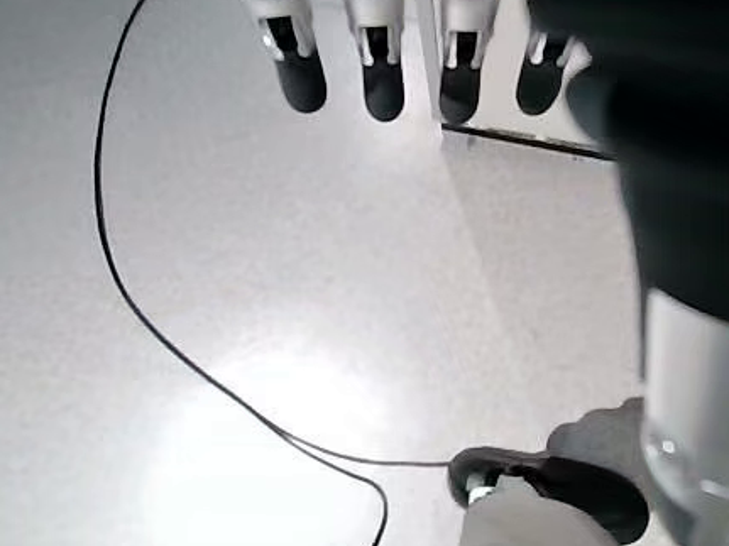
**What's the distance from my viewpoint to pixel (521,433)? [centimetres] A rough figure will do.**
55 centimetres.

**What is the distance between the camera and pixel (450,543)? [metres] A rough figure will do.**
0.53 metres.

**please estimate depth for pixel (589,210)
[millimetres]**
622 millimetres.

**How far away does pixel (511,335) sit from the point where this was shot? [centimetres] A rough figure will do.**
59 centimetres.

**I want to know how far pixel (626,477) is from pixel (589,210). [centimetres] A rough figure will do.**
31 centimetres.

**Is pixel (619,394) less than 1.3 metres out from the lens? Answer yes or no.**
Yes.

